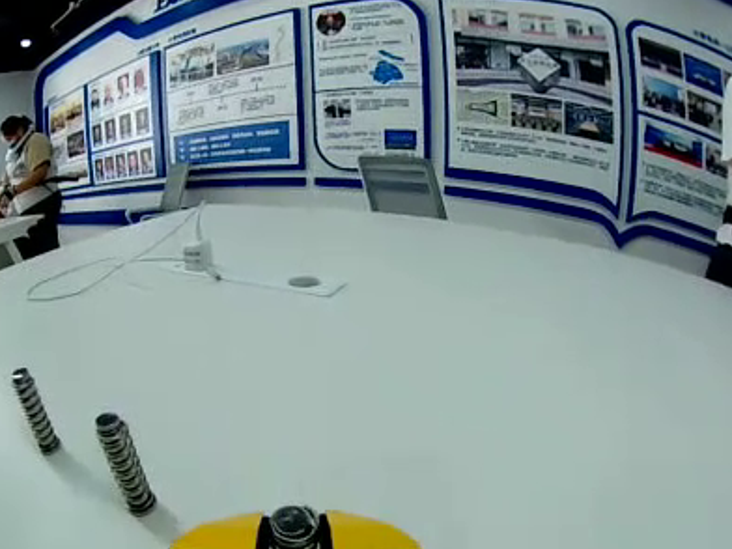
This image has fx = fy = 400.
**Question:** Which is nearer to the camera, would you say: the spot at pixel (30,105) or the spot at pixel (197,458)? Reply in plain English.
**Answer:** Of the spot at pixel (30,105) and the spot at pixel (197,458), the shallower in depth is the spot at pixel (197,458).

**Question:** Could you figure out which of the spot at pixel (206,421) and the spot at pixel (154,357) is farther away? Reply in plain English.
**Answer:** From the camera's viewpoint, the farther of the spot at pixel (206,421) and the spot at pixel (154,357) is the spot at pixel (154,357).

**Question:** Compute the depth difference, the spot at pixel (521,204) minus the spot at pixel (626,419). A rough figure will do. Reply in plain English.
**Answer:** Behind the spot at pixel (626,419), at a greater camera distance, sits the spot at pixel (521,204), by 1714 mm.

